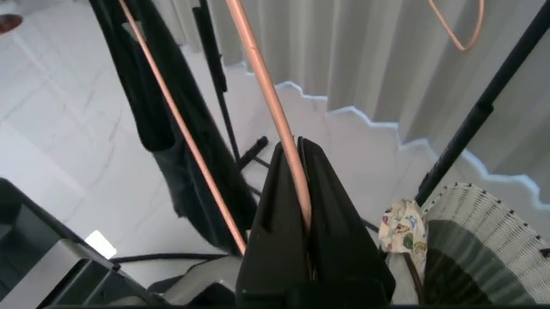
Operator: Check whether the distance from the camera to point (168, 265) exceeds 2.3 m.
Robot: no
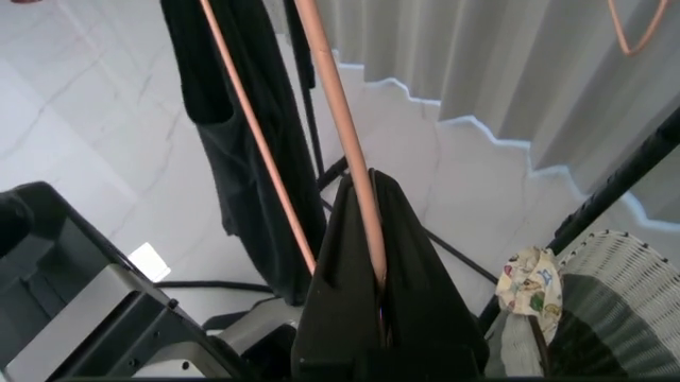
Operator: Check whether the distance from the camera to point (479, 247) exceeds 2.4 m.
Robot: no
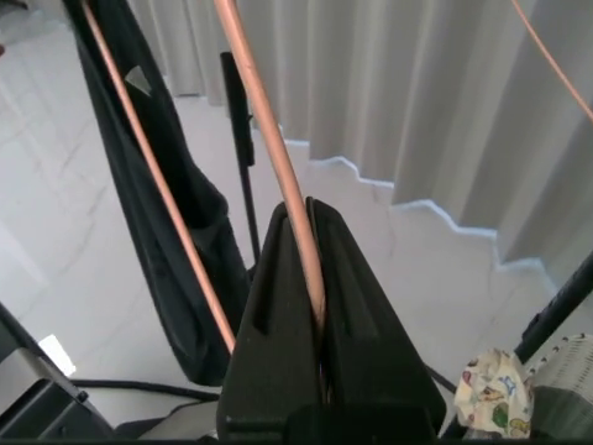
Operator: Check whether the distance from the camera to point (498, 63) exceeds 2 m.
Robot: no
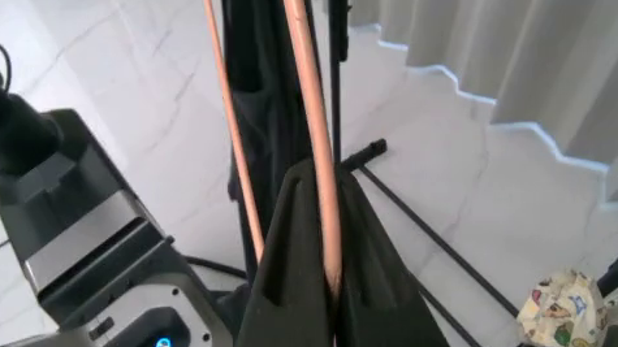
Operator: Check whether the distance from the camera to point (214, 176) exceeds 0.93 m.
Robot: yes
